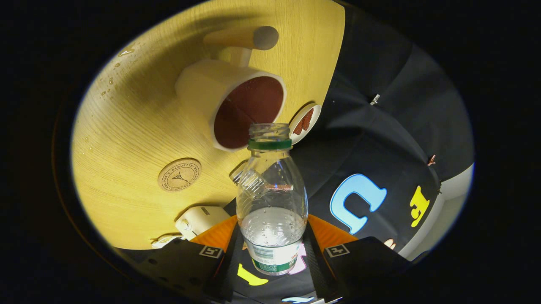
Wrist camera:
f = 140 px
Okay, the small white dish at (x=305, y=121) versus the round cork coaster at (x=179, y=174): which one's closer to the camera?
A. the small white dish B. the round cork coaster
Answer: B.
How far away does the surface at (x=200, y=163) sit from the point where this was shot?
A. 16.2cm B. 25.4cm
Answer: B.
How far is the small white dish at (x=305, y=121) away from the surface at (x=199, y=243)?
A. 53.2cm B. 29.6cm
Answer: A.
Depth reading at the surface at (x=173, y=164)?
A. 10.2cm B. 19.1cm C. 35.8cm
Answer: B.
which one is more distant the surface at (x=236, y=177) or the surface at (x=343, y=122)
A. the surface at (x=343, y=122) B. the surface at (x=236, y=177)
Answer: A.
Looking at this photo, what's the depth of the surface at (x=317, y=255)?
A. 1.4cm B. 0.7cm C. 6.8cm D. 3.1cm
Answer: C.
